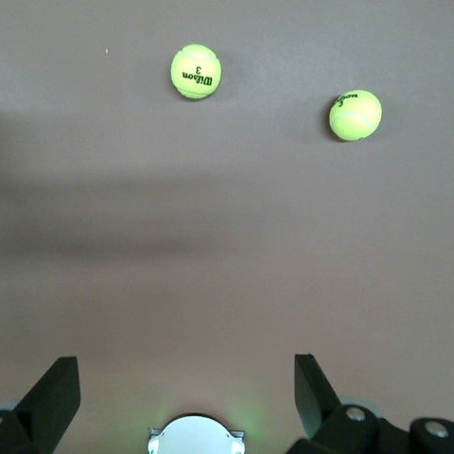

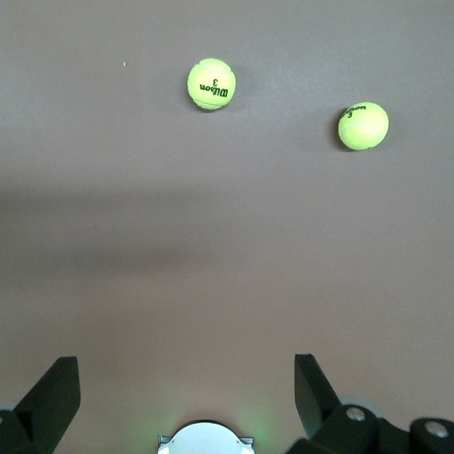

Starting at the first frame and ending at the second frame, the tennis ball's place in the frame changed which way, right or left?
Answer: left
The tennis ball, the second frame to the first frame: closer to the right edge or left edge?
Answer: right edge
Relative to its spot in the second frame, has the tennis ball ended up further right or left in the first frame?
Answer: right
